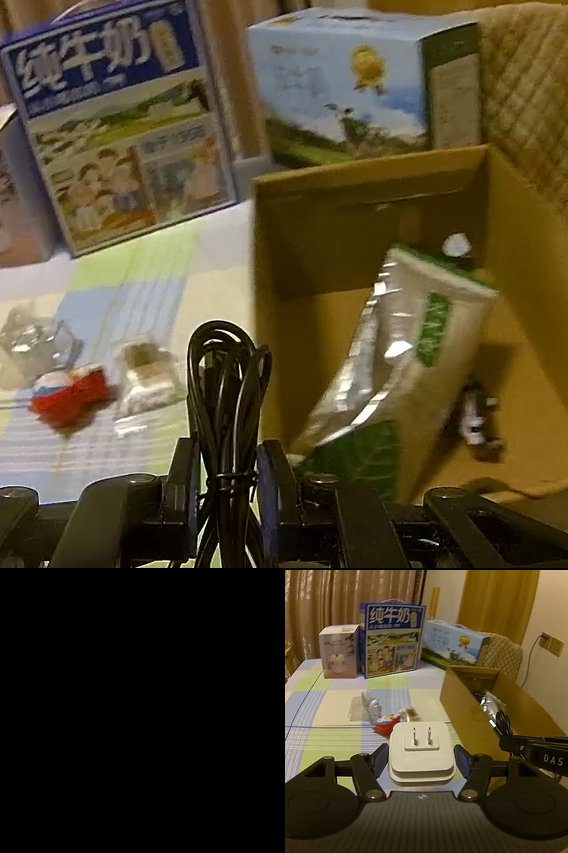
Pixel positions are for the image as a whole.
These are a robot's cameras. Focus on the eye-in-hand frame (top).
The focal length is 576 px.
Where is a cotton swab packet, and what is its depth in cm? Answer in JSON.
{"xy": [143, 376], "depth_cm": 47.0}
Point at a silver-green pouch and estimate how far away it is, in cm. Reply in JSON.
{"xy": [405, 352], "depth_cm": 35.6}
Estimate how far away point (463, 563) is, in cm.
6.7
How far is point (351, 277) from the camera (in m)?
0.53
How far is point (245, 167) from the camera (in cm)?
81.0
